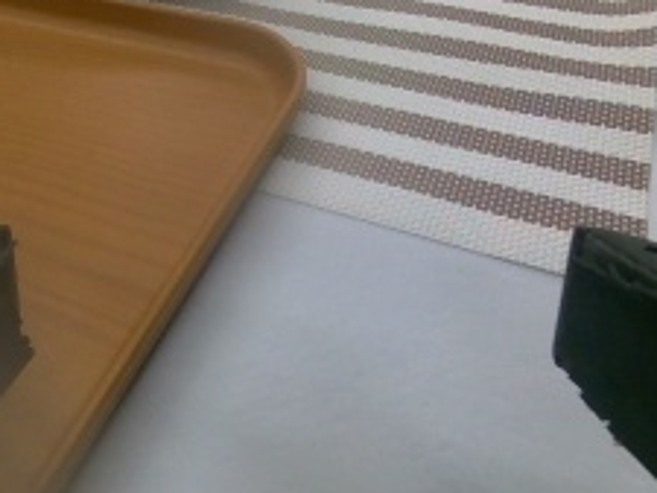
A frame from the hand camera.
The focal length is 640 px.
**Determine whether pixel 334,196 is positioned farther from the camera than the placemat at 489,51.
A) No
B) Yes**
A

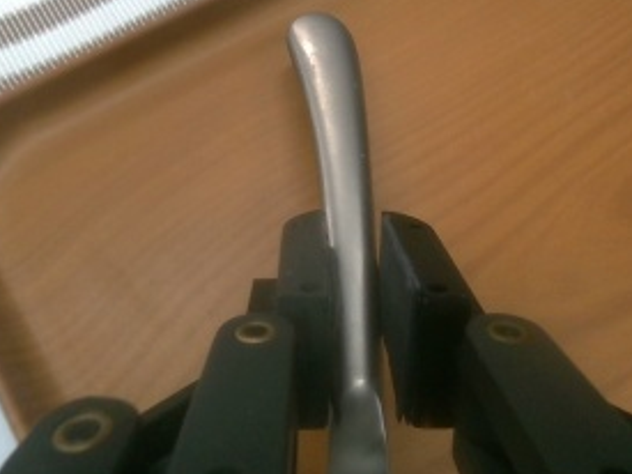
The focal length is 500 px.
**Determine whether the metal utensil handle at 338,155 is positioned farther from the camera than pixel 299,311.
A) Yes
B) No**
A

